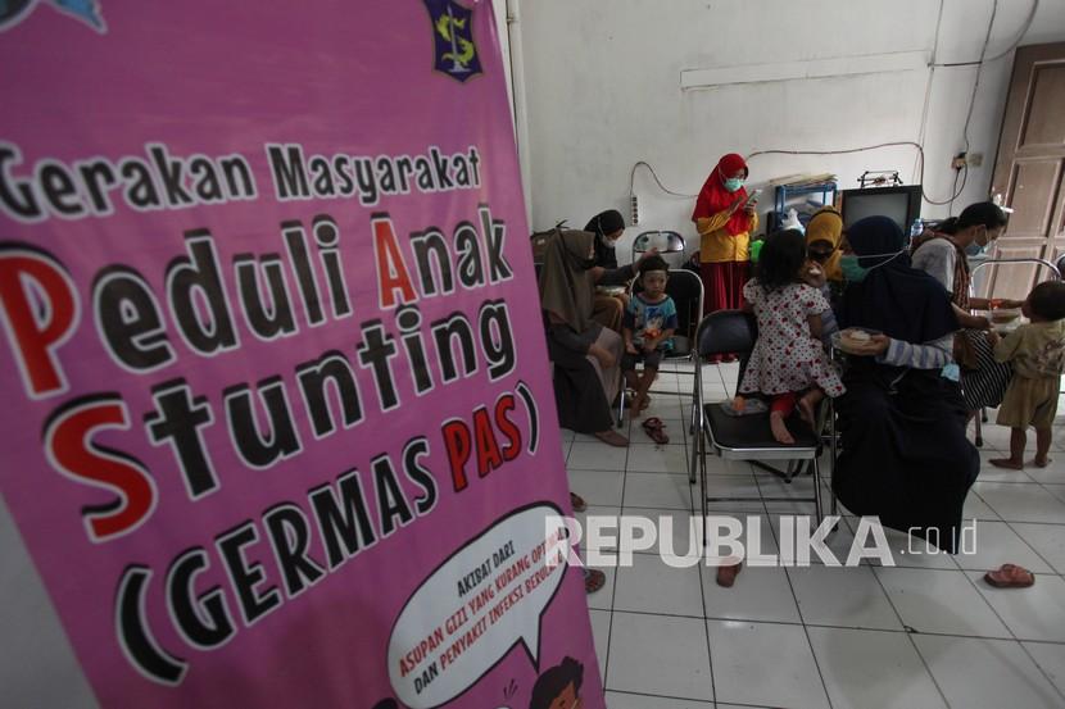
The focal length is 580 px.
Of the woman in brown hijab near (x=581, y=333) and the white cable near (x=656, y=180), which is a longer way from the camera?
Answer:
The white cable
Of the television monitor and the spot at pixel (x=765, y=580), which is a longer way from the camera?
Answer:
The television monitor
Of the electrical wire on wall near (x=862, y=150) and the folding chair near (x=744, y=426), which is a longer way from the camera?
Answer:
The electrical wire on wall
Of the spot at pixel (x=385, y=46) and the woman wearing face mask near (x=900, y=394), which is a longer way from the camera?
Answer:
The woman wearing face mask near (x=900, y=394)
Does the spot at pixel (x=54, y=64) fall at a range of less than 200 cm from the camera?
Answer:
Yes
Tell me the distance from the camera to the spot at pixel (x=318, y=472).
Answer:
About 124 cm
